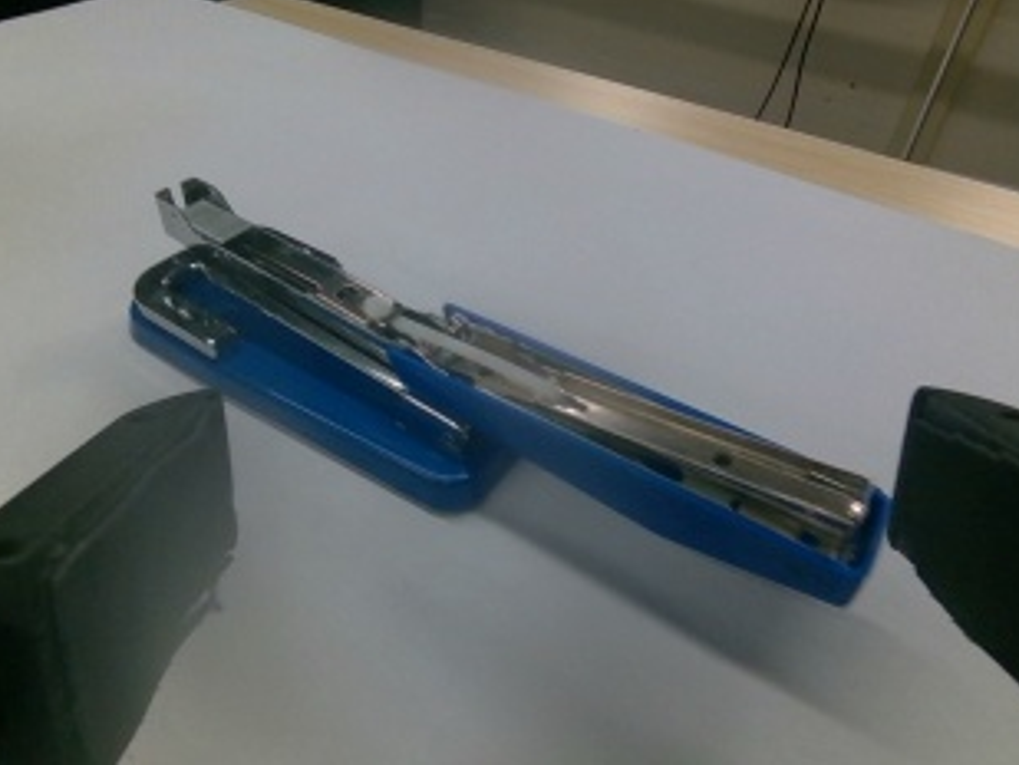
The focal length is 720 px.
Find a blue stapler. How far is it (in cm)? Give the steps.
Position in the image: (433, 394)
Edge pixels: (456, 508), (532, 340)
Apparent span = √((532 − 456)² + (508 − 340)²) = 184 px
True span ≈ 4.5 cm
Distance = focal length × true span / apparent span = 720 × 4.5 / 184 = 17.6 cm
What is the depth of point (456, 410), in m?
0.17
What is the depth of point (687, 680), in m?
0.15
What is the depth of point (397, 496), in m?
0.18
